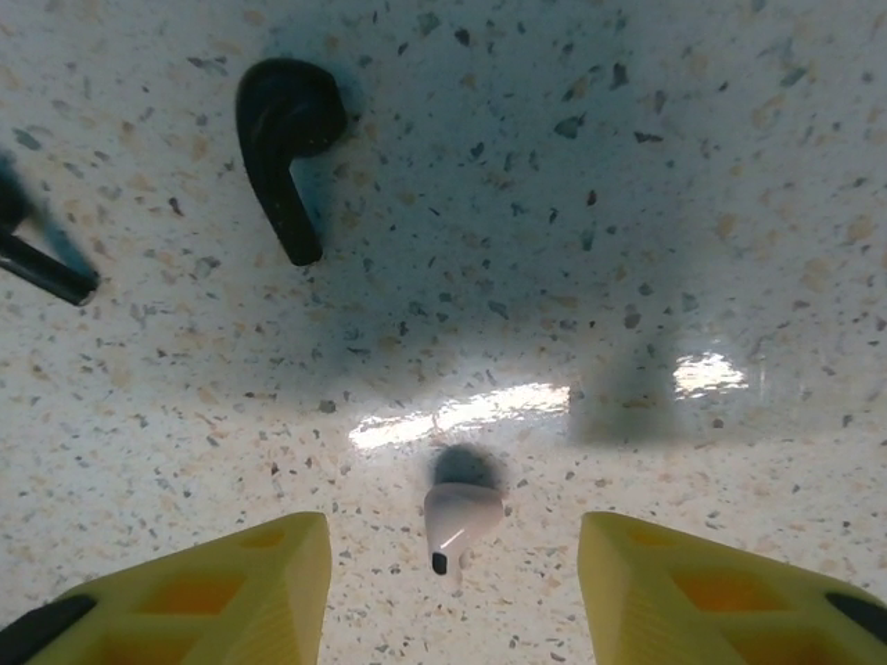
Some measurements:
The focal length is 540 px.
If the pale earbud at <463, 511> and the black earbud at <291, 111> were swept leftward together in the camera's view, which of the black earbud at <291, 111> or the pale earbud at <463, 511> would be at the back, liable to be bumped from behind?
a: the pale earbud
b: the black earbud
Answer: a
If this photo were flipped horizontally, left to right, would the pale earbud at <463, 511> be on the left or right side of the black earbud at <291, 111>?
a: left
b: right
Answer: a
